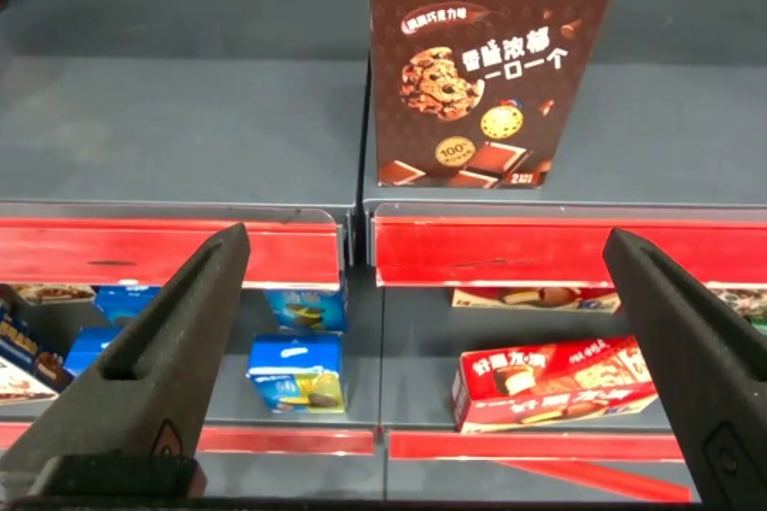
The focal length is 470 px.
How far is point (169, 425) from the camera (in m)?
0.078
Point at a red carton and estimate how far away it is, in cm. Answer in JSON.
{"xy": [556, 383], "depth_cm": 49.3}
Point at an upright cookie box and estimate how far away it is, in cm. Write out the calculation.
Position in the image: (489, 92)
Opposite edges: (372, 94), (575, 94)
Size in the image = 575 − 372 = 203 px
Real size ≈ 9.1 cm
Distance from the camera = focal length × real size ÷ size in the image = 470 × 9.1 ÷ 203 = 21.1 cm
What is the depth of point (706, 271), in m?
0.252
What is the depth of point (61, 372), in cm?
57.6
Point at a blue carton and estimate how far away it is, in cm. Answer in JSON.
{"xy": [297, 372], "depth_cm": 48.6}
